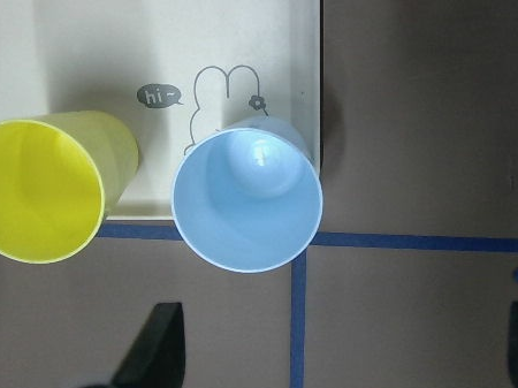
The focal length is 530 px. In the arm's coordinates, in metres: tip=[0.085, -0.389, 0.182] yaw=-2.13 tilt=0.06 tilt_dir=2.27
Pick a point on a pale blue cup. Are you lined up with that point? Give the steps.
Pale blue cup: pixel (246, 198)
Spot straight below the gripper: (336, 160)
Offset right in the picture ≈ -0.058 m
Offset up in the picture ≈ -0.021 m
Picture right, in the arm's axes = (cos(yaw), sin(yaw)) = (cos(-2.13), sin(-2.13)) = (-0.531, -0.848)
Picture up, in the arm's axes = (-sin(yaw), cos(yaw)) = (0.848, -0.531)
Move = offset right × picture right + offset up × picture up = -0.058 × (-0.531, -0.848) + (-0.021) × (0.848, -0.531) = (0.013, 0.060) m
Target = tip + move = (0.085, -0.389) + (0.013, 0.060) = (0.098, -0.329) m
Distance to move = √(0.013² + 0.060²) = 0.061 m
Lined up (within 0.02 m)? 0.061 ≥ 0.02, so no
